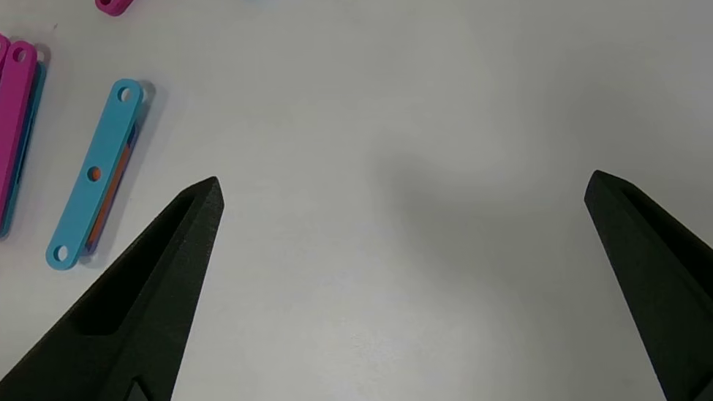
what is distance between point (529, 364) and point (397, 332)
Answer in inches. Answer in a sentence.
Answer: Measured point to point, point (529, 364) and point (397, 332) are 2.6 inches apart.
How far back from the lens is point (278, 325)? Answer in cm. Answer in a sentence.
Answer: Seen from the camera, point (278, 325) lies at a depth of 25.9 centimeters.
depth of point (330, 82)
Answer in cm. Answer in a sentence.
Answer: The depth of point (330, 82) is 27.1 centimeters.
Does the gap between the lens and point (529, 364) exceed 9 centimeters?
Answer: Yes
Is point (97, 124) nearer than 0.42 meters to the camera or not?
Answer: Yes
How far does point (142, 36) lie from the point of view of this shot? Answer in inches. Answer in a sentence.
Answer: Measured from the camera, point (142, 36) is 11.8 inches away.
